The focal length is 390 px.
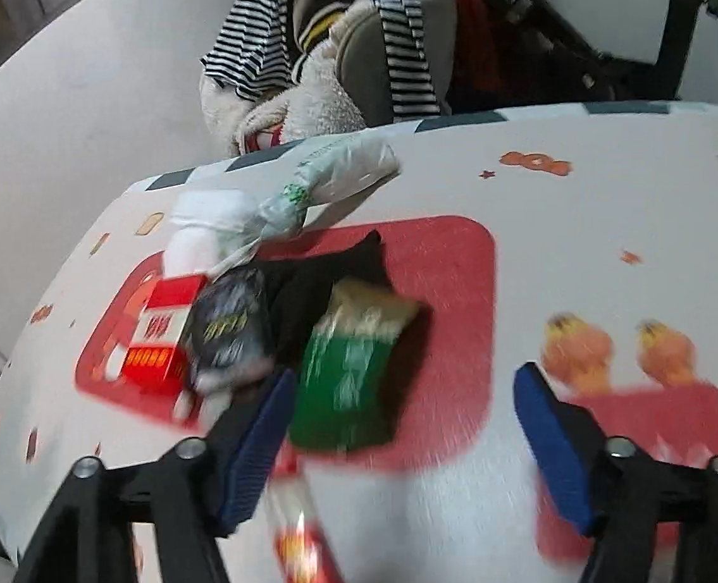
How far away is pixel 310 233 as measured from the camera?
310 millimetres

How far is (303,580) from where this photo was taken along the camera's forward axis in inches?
5.09

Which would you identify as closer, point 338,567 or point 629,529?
point 629,529

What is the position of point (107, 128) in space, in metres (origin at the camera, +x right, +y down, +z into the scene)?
(-0.702, -0.426, 0.833)

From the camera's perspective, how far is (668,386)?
13.1 centimetres

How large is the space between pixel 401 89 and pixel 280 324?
0.503 metres

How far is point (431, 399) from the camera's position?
0.178 meters

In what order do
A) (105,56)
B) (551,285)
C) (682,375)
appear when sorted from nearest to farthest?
(682,375) < (551,285) < (105,56)

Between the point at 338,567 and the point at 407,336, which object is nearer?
the point at 338,567

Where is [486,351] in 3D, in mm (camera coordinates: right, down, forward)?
(62, 30, 184)

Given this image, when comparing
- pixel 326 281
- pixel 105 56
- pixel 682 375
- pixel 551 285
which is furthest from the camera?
pixel 105 56

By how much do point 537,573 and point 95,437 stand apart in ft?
0.996

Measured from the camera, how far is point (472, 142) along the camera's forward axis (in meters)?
0.325

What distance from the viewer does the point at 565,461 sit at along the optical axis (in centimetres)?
7.4

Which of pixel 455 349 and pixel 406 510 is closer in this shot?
pixel 406 510

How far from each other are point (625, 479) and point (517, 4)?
0.999 metres

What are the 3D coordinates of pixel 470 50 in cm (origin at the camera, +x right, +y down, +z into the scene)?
(21.1, -48.3, 64.9)

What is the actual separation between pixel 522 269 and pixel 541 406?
134mm

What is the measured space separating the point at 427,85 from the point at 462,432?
1.905ft

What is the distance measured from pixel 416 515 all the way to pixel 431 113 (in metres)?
0.611

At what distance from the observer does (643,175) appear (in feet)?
0.732

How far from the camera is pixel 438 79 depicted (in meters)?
0.647

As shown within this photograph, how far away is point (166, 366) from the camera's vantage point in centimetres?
22.7
